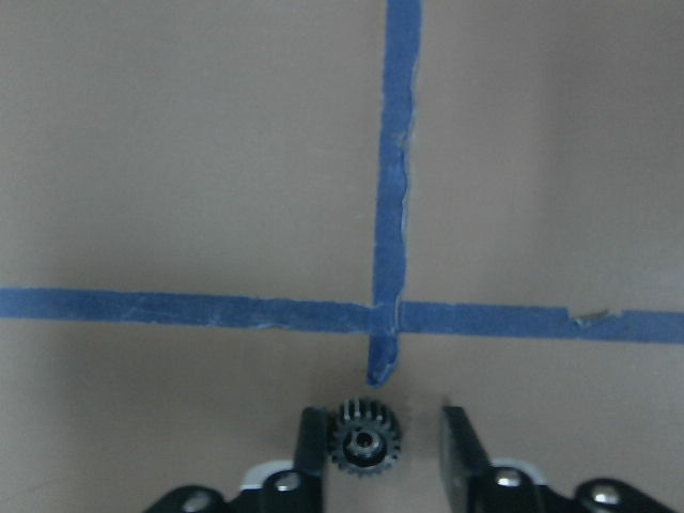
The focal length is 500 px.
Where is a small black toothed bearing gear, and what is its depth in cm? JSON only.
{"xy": [364, 437], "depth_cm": 15.4}
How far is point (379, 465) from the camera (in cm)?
15.2
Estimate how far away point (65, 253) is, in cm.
15.1
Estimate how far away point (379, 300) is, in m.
0.15
